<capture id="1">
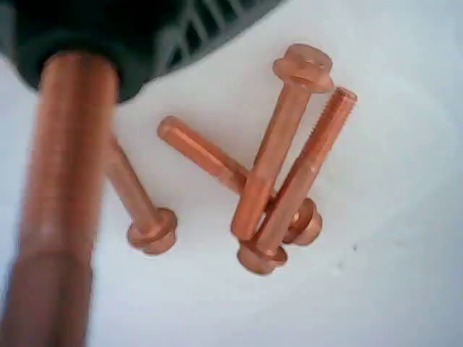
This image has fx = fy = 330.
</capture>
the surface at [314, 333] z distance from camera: 20 cm
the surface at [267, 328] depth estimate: 20 cm
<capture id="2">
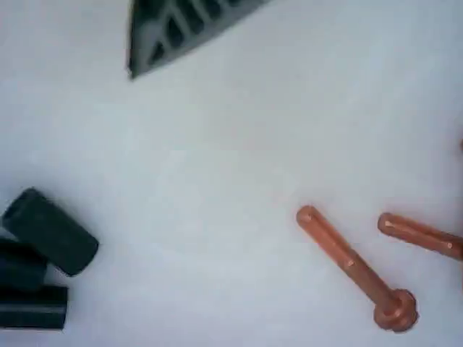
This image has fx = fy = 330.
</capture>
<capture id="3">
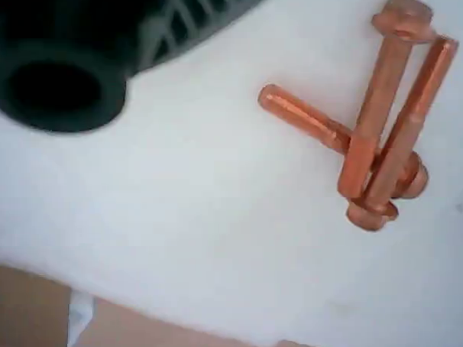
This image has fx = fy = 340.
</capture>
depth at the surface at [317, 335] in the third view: 19 cm
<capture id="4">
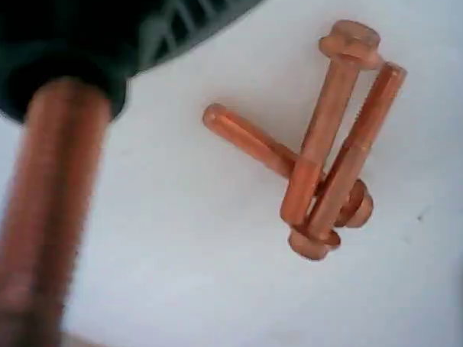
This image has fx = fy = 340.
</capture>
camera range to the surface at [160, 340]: 19 cm
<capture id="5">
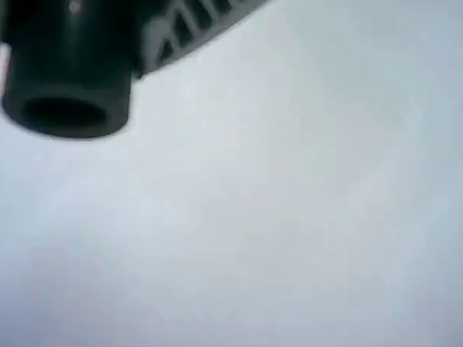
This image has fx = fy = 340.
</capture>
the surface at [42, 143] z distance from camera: 18 cm
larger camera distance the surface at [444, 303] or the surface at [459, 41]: the surface at [444, 303]
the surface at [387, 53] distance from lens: 17 cm
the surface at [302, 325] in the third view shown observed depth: 18 cm
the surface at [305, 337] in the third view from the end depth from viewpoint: 19 cm
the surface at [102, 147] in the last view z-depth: 18 cm
